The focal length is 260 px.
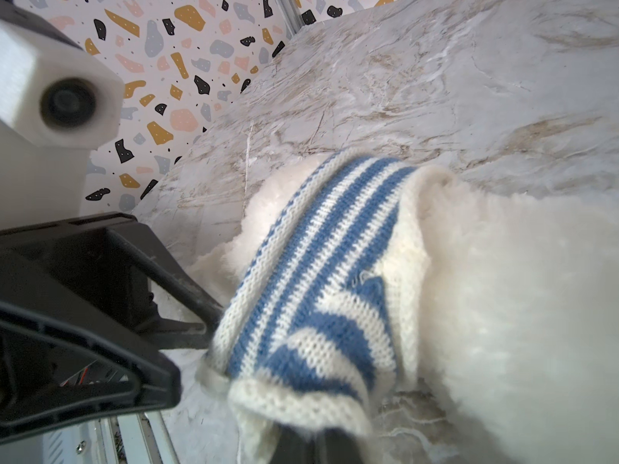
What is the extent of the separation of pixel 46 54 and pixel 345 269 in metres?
0.126

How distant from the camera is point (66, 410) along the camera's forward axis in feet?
0.323

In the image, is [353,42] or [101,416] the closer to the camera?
[101,416]

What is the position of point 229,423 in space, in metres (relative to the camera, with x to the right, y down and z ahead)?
(-0.064, 0.143, 0.212)

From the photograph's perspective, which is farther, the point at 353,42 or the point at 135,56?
the point at 135,56

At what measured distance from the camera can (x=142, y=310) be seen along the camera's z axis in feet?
0.483

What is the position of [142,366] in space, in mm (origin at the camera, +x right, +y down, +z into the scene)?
(-57, 43, 91)

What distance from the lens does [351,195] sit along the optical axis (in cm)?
11.2

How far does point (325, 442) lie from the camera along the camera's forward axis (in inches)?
2.44

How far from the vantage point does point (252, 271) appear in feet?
0.347

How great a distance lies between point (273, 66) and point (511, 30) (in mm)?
491

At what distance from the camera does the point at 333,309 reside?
9.0 centimetres

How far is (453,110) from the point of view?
281mm

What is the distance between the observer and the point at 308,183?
0.378 feet

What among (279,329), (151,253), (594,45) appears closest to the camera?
(279,329)

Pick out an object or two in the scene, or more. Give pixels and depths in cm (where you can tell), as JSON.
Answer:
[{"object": "shirt", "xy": [331, 261], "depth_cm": 10.2}, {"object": "bear", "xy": [532, 321]}]

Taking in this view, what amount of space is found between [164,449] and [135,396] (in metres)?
0.190

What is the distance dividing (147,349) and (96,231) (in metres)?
0.074
